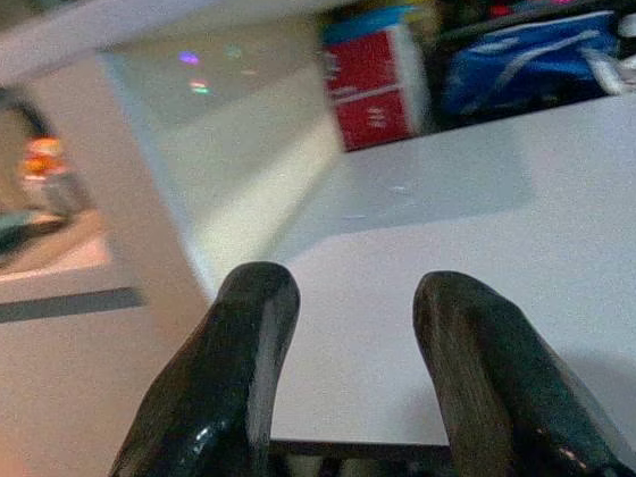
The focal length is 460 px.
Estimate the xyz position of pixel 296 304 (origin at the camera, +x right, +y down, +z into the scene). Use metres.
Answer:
(-0.005, 0.015, 0.102)

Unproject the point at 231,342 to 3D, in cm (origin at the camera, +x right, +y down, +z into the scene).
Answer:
(-1.3, 1.5, 6.8)

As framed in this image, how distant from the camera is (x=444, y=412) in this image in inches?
3.63

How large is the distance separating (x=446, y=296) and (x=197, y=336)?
0.05 metres

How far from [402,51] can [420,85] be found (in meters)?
0.15

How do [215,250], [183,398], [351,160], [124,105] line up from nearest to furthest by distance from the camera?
[183,398], [124,105], [215,250], [351,160]

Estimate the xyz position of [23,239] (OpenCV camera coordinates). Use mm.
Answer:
(-521, 1, 812)

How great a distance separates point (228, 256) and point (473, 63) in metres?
0.63

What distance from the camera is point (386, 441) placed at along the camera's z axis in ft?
0.91

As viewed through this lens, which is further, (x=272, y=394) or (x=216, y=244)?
(x=216, y=244)

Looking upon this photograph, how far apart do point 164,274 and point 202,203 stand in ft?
0.29

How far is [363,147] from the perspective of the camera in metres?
0.91

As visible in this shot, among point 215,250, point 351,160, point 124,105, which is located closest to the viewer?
point 124,105

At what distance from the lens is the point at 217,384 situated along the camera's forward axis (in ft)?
0.20

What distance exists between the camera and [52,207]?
86.1 centimetres

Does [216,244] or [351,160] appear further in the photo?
[351,160]

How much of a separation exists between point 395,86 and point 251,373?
857mm

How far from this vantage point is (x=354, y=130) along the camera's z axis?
89.5 centimetres

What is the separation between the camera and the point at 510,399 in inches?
2.39

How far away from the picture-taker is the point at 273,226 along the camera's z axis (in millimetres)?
600

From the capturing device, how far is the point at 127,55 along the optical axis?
39.8 cm

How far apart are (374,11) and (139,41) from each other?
1.883 feet

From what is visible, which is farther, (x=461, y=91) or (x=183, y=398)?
(x=461, y=91)
